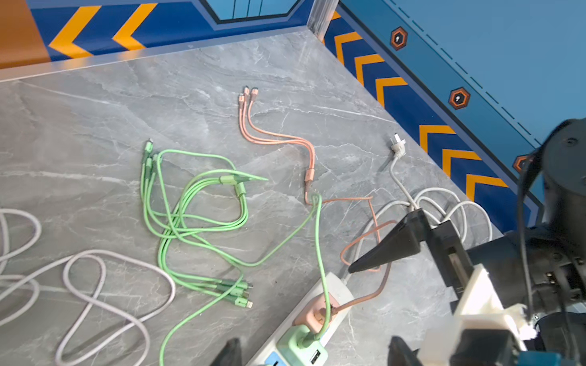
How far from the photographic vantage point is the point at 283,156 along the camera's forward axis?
47.1 centimetres

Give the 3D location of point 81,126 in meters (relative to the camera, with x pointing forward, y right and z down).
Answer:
(0.385, -0.277, -0.069)

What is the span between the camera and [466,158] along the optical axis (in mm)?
630

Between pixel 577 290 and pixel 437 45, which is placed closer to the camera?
pixel 577 290

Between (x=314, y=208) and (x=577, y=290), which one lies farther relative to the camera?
(x=314, y=208)

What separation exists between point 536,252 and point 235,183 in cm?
33.3

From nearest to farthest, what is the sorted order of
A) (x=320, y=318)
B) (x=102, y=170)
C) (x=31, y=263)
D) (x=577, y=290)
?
(x=577, y=290) → (x=320, y=318) → (x=31, y=263) → (x=102, y=170)

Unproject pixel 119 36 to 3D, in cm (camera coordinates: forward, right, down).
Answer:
(48.6, -28.4, -22.5)

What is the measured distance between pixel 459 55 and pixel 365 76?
0.24 m

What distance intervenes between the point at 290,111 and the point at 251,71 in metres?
0.11

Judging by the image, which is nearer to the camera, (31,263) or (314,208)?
(31,263)

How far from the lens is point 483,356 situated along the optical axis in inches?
4.67

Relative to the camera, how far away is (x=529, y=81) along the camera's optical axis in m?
0.50

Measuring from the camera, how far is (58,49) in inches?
17.43

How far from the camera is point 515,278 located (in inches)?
6.93

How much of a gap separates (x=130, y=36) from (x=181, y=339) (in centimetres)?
46.5

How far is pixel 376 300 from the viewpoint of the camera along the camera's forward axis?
0.39m

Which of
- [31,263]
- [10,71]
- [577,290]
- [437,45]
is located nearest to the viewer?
[577,290]

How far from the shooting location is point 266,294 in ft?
1.12

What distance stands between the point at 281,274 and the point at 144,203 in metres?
0.19

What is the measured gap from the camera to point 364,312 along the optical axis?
1.210 feet

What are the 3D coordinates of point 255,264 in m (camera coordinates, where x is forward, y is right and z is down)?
(0.355, -0.049, 0.101)

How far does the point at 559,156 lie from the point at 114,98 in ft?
1.67
